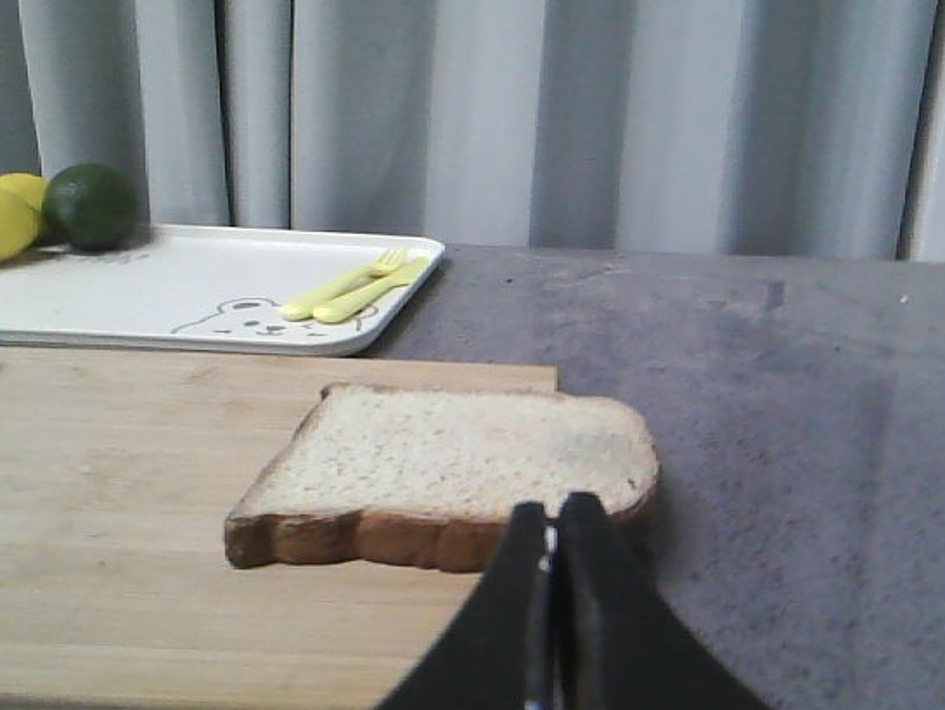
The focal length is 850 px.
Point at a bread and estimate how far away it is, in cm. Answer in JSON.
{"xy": [393, 477], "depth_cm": 29.2}
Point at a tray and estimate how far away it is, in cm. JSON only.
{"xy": [194, 288], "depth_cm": 60.1}
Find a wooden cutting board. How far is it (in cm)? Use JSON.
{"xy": [135, 641], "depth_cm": 23.7}
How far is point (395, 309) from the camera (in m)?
0.542
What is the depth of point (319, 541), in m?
0.268
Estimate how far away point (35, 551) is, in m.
0.277
